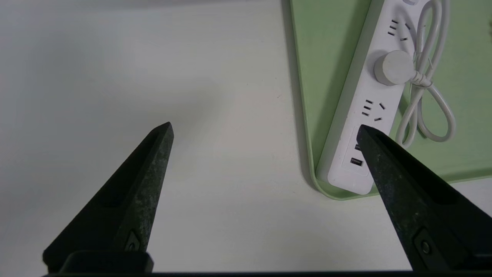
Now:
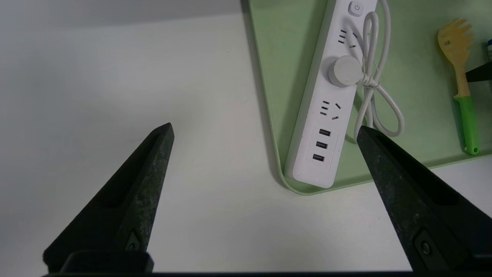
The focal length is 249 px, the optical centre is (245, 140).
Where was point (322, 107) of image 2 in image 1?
[364, 106]
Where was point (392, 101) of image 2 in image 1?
[445, 103]
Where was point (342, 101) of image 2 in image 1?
[387, 101]
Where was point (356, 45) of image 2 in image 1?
[407, 38]
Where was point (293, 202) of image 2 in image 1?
[324, 207]
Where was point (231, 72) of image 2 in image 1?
[265, 63]
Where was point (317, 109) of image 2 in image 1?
[359, 109]
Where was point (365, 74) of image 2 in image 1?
[417, 72]
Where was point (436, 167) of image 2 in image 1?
[486, 177]
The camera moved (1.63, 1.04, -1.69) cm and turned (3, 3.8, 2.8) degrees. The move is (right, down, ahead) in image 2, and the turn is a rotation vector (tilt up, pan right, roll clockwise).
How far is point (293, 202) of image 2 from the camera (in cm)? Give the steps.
Same point in image 1: (324, 207)
Lens distortion: small
Without the rotation = (324, 207) rotated by (-3, -3.8, -2.8) degrees = (311, 216)
Disparity in x = 311 - 293 = 18 px
Pixels from centre = 311 - 245 = 66 px
Depth = (focal length * move right - pixels from centre * move ahead) / disparity = (249 * 1.63 - 66 * (-1.69)) / 18 = (405.87 - (-111.54)) / 18 = 517.41 / 18 = 28.7 cm
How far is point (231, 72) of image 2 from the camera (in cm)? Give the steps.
Same point in image 1: (265, 63)
Lens distortion: small
Without the rotation = (265, 63) rotated by (-3, -3.8, -2.8) degrees = (245, 77)
Disparity in x = 245 - 231 = 14 px
Pixels from centre = 245 - 245 = 0 px
Depth = (focal length * move right - pixels from centre * move ahead) / disparity = (249 * 1.63 - 0 * (-1.69)) / 14 = (405.87 - 0) / 14 = 405.87 / 14 = 29.0 cm
